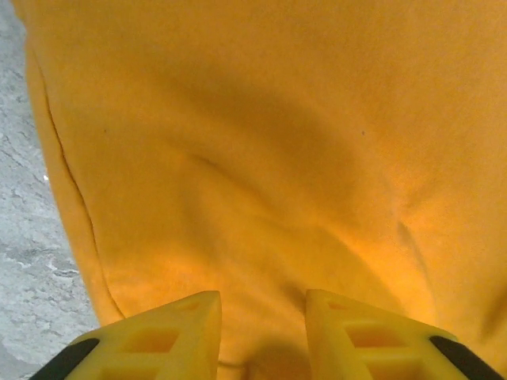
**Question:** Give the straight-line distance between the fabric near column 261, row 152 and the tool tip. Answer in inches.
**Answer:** Around 1.9 in.

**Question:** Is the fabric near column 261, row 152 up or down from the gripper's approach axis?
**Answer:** Up.

